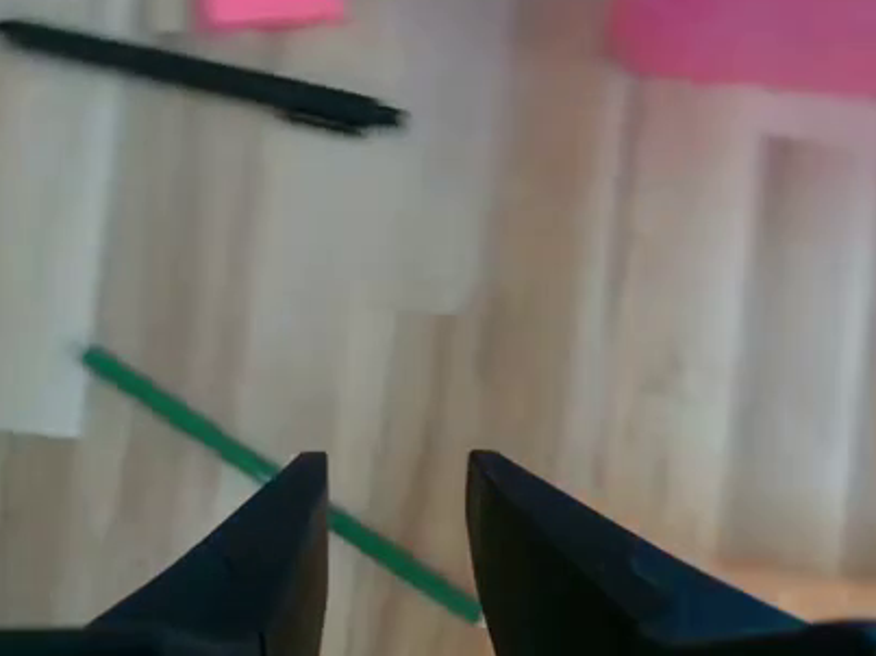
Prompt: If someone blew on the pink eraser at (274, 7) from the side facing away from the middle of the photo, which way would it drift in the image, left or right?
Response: Right.

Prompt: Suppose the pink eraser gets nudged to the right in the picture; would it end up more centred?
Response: Yes.

